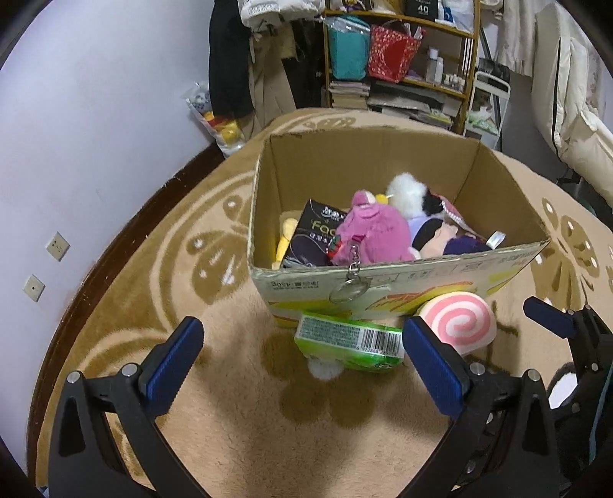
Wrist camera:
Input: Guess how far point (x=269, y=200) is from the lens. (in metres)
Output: 0.198 m.
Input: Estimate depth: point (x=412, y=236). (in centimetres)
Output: 20.2 cm.
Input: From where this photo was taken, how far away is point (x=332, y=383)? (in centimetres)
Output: 17.5 cm.
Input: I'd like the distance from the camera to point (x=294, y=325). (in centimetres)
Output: 19.9 cm.
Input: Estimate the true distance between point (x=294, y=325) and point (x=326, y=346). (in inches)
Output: 2.2 in.
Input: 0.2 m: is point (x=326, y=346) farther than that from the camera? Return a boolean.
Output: False
